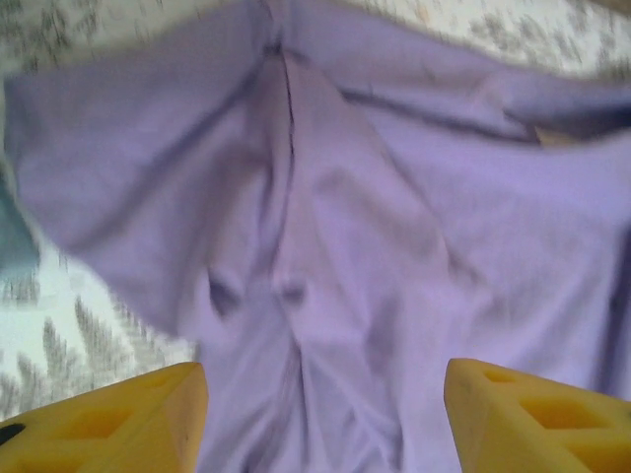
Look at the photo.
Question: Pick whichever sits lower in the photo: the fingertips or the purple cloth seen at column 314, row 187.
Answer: the fingertips

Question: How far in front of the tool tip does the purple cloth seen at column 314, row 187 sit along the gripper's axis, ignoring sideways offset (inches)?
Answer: approximately 5.9 inches

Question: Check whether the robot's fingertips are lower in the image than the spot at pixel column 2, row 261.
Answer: yes

